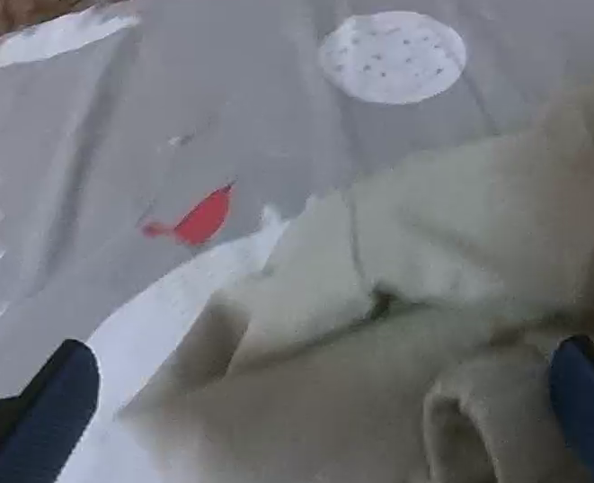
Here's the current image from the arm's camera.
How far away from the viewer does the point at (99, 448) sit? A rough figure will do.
6 inches.
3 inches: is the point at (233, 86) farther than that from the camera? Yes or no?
Yes.
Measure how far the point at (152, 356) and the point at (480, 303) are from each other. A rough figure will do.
4 inches.
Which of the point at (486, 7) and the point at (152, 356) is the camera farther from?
The point at (486, 7).
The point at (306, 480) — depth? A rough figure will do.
5 inches.
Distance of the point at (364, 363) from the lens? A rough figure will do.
5 inches.
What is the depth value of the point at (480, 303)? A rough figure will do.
5 inches.
